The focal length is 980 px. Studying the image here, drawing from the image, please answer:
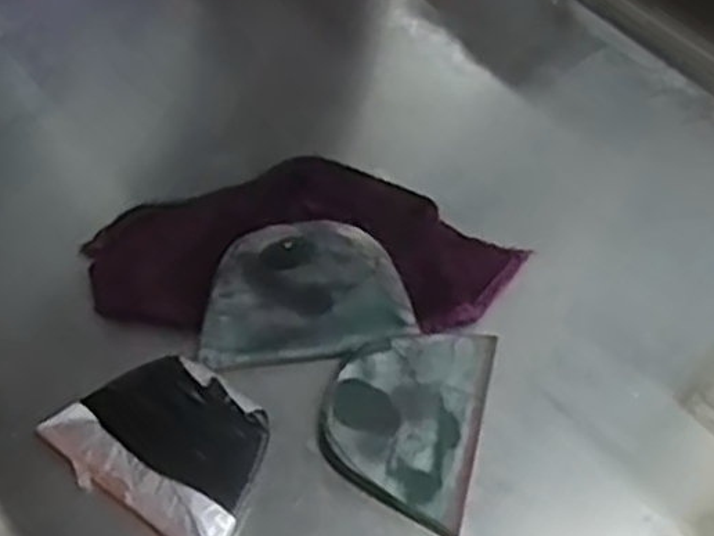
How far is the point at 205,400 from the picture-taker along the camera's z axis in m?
0.376

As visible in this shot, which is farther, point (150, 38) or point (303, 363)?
point (150, 38)

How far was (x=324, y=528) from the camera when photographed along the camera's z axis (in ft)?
1.160

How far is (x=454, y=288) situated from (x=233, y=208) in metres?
0.100

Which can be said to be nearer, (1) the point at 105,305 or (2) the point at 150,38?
(1) the point at 105,305

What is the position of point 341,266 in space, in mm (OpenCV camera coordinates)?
(-7, -1, 401)

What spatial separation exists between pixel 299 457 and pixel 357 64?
0.290 meters

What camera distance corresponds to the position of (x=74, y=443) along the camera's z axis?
1.204ft

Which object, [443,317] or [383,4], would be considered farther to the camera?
[383,4]

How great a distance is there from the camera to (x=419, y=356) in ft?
1.280

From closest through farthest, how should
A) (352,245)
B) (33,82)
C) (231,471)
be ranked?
(231,471) → (352,245) → (33,82)

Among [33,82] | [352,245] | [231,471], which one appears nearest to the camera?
[231,471]

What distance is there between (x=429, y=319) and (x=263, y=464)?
3.56 inches

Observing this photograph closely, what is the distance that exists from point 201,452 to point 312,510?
0.155ft

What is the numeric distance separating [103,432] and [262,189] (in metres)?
0.123

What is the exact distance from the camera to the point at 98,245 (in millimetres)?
424

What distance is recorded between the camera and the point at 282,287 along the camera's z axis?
1.301 feet

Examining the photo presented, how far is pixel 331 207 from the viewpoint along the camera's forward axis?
415 millimetres

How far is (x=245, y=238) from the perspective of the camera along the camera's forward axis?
395 millimetres

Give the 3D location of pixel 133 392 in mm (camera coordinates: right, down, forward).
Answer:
(-87, 49, 378)

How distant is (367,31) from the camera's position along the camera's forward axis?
579 mm

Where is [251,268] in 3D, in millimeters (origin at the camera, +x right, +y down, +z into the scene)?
(-43, 0, 393)

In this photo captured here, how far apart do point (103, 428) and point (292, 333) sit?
84 mm
